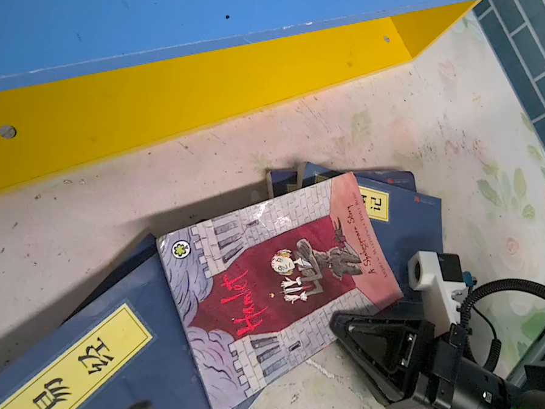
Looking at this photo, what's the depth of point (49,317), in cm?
approximately 32 cm
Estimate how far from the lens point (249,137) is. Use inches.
approximately 16 in
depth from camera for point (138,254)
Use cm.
approximately 34 cm
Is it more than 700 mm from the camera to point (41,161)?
nope
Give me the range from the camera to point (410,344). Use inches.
approximately 13 in
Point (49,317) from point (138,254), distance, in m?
approximately 0.07 m
